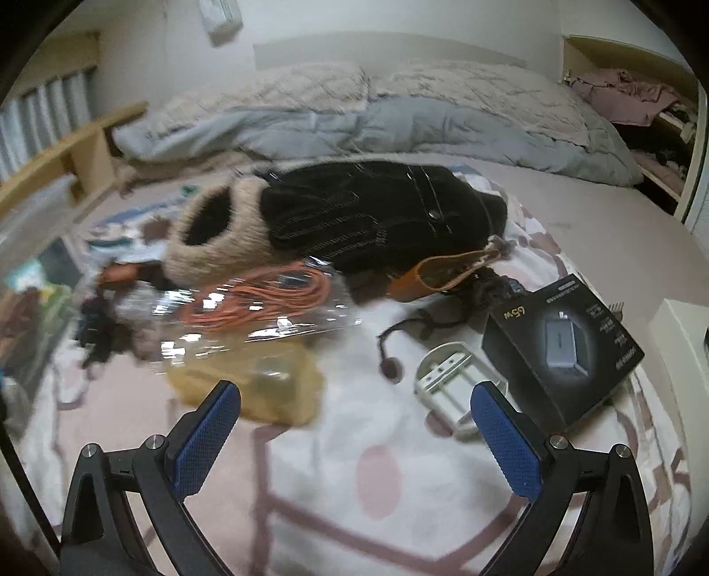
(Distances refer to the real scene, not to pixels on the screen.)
### What's the as-the-crow-flies distance from the spot at (321,264) to the spot at (294,431)? Answer in a sentence.
It comes to 12.6 cm.

### From where this photo was taken, how far away is the spot at (294,431)? Tell me briefly.
16.5 cm.

### How much greater is the camera distance to the spot at (195,220) than to the spot at (436,363)? Tell me briefly.
by 4.3 cm

### The spot at (562,261) is it farther from camera than the spot at (582,346)? Write 1 for yes and 0 for no.
1

### If I'm looking through this camera, how far away is the spot at (146,198)? Answer in a sentence.
I'd say 54.4 cm.

### If I'm looking through this camera, how far away is the spot at (321,264)? Tell me briefly.
About 21.2 cm.

